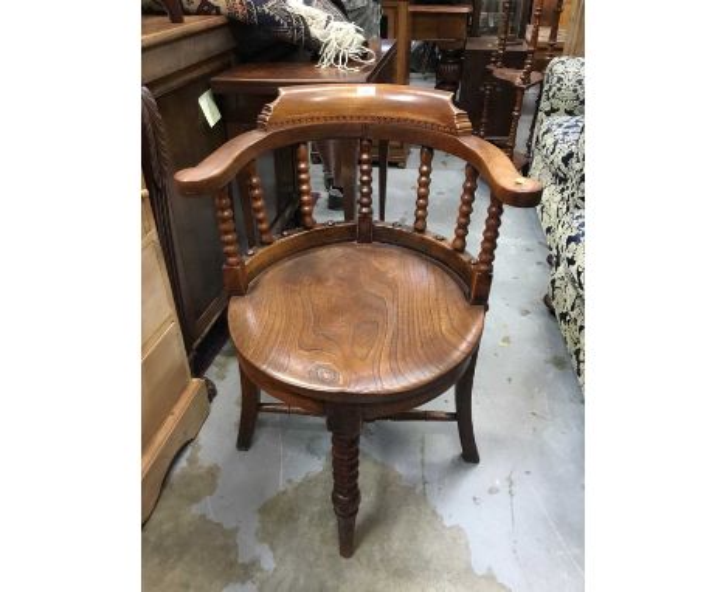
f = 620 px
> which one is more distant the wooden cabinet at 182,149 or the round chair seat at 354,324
The wooden cabinet
